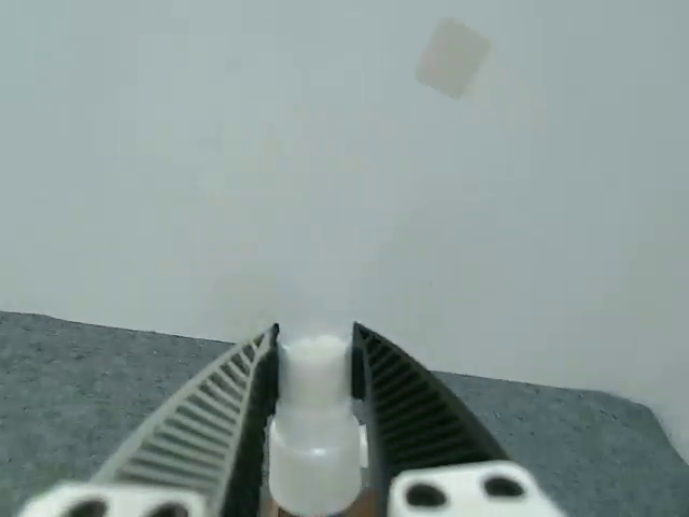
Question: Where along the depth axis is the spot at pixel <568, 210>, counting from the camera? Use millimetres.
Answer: 520 mm

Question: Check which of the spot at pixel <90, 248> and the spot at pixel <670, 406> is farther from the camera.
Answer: the spot at pixel <670, 406>

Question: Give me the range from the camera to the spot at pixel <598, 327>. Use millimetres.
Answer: 613 mm

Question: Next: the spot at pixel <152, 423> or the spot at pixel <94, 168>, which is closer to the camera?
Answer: the spot at pixel <152, 423>

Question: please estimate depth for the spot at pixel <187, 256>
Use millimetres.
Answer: 481 mm

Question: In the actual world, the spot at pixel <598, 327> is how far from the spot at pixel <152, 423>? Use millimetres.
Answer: 634 mm

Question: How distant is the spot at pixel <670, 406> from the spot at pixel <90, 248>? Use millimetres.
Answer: 747 mm

